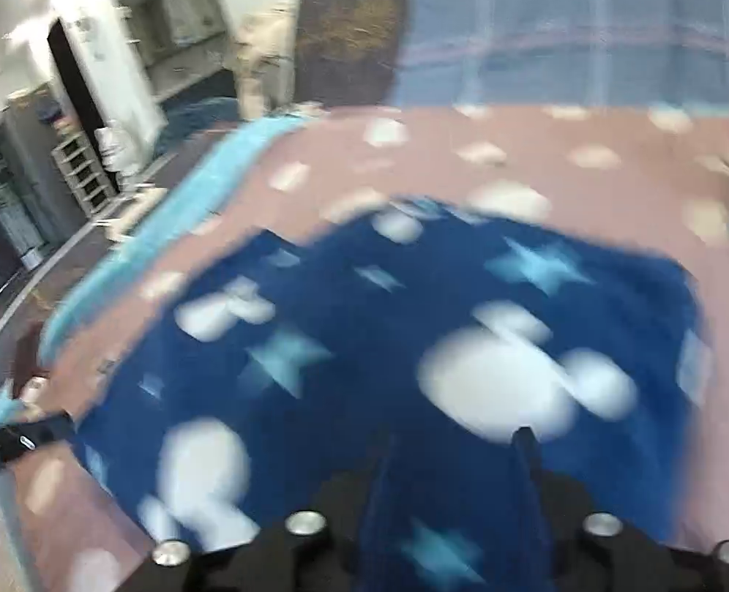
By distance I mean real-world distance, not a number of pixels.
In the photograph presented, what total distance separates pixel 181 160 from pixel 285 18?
72.4 cm

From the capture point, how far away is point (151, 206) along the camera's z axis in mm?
914

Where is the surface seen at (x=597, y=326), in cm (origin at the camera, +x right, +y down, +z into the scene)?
(11.5, 1.4, 20.2)

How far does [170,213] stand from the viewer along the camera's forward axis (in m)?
0.854

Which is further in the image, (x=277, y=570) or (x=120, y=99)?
(x=120, y=99)

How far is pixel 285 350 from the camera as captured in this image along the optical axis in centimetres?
26.4

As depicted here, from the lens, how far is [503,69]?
919mm

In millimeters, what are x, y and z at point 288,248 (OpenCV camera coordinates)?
(-73, -46, 427)

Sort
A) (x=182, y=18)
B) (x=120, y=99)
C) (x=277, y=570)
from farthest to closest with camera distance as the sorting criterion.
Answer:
(x=182, y=18), (x=120, y=99), (x=277, y=570)

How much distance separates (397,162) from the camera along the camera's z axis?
719 mm

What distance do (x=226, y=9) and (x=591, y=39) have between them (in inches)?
65.36

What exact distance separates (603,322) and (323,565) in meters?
0.187

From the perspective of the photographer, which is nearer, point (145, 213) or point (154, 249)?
point (154, 249)

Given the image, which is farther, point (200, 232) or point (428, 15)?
point (428, 15)

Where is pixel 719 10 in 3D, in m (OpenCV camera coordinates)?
(0.680, -0.622, 0.564)

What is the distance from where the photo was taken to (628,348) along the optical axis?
185mm

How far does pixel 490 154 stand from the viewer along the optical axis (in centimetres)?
67.5

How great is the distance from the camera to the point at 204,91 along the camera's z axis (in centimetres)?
297.9

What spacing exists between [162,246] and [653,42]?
3.447 feet

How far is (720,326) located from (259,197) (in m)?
0.736

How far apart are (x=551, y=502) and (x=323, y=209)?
576 millimetres

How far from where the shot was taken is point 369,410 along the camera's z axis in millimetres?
207

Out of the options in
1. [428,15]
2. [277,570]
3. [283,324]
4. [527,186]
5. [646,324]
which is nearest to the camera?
[277,570]
